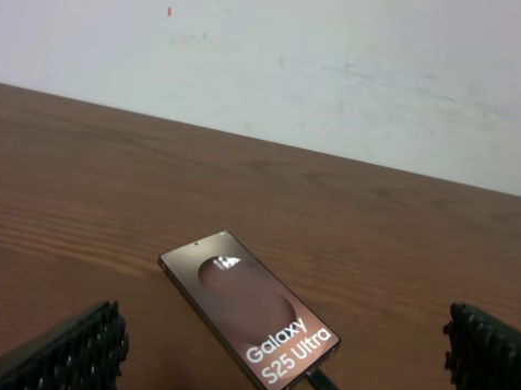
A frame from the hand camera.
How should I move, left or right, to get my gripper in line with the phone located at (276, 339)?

Should be left.

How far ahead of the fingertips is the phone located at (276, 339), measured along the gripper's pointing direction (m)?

Still 0.128 m.

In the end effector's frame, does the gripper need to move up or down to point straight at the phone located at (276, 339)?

Shift down.

